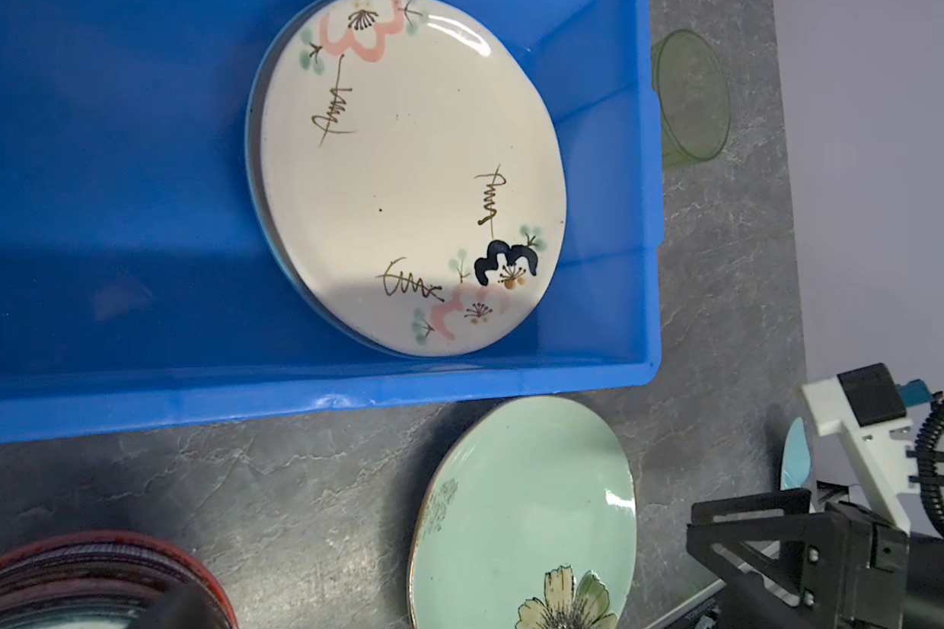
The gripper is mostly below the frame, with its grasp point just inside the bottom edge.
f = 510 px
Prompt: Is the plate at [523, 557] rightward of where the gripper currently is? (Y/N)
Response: Y

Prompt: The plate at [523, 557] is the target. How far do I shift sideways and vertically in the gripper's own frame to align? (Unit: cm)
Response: right by 5.2 centimetres, then down by 21.0 centimetres

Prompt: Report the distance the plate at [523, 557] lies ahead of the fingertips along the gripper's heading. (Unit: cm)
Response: 19.1 centimetres

